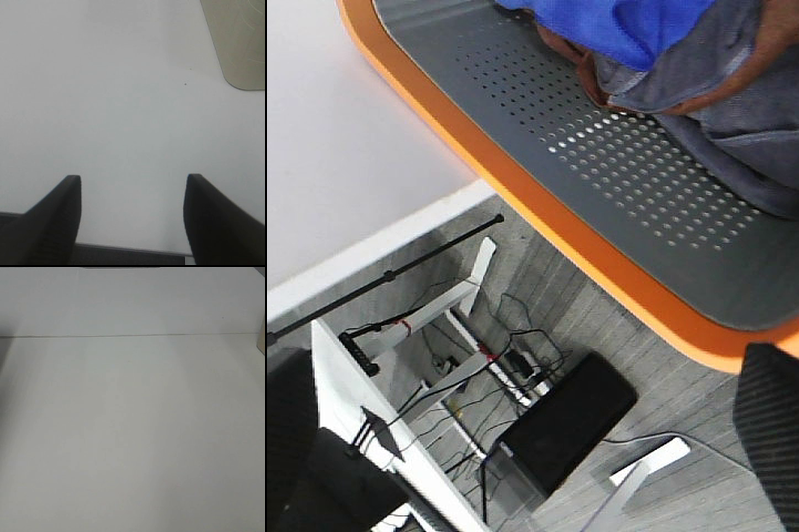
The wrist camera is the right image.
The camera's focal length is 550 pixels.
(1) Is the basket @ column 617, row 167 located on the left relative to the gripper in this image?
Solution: No
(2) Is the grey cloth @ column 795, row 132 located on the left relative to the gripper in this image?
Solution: No
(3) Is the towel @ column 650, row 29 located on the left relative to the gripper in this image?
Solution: No
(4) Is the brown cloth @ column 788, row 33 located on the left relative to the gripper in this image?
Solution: No
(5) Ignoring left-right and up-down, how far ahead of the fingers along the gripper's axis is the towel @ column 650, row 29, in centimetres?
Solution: Approx. 27.2 cm.
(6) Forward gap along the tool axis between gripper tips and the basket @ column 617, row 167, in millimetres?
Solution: The basket @ column 617, row 167 is 272 mm ahead.
